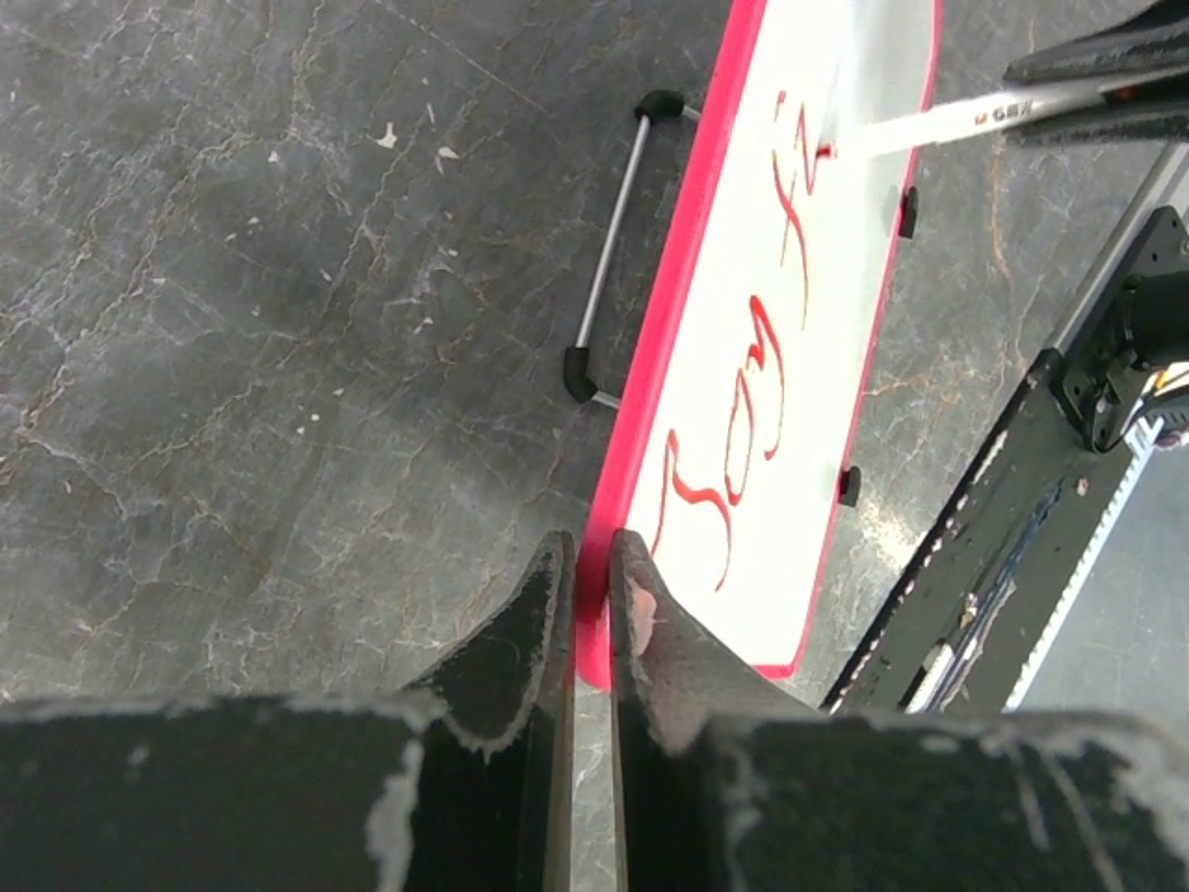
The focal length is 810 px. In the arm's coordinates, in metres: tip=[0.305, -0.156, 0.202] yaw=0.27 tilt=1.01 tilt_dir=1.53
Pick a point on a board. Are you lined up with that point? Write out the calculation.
Board: pixel (731, 445)
Going straight down, the gripper lands at: (384, 519)
Offset right in the picture ≈ 0.056 m
Offset up in the picture ≈ 0.022 m
Picture right, in the arm's axes = (cos(yaw), sin(yaw)) = (cos(0.27), sin(0.27)) = (0.964, 0.267)
Picture up, in the arm's axes = (-sin(yaw), cos(yaw)) = (-0.267, 0.964)
Move = offset right * picture right + offset up * picture up = 0.056 * (0.964, 0.267) + 0.022 * (-0.267, 0.964) = (0.048, 0.036) m
Target = tip + move = (0.305, -0.156) + (0.048, 0.036) = (0.353, -0.120) m
Distance to move = sqrt(0.048^2 + 0.036^2) = 0.060 m
Lined up (within 0.02 m)? 0.060 >= 0.02, so no
